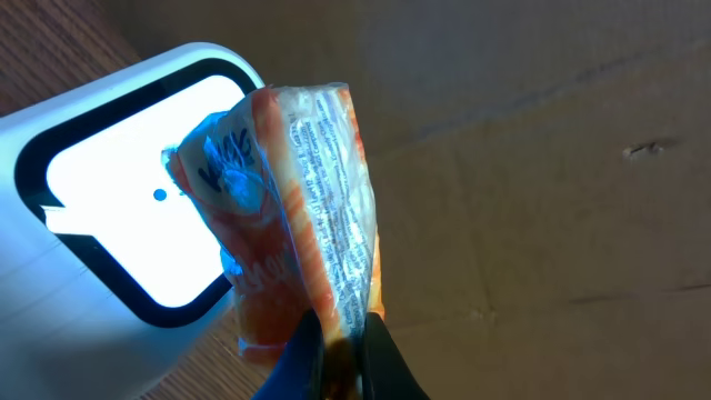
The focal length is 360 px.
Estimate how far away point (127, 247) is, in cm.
11.2
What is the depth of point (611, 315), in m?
0.24
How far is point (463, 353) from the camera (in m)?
0.31
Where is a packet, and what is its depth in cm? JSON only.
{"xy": [268, 167], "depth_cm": 7.6}
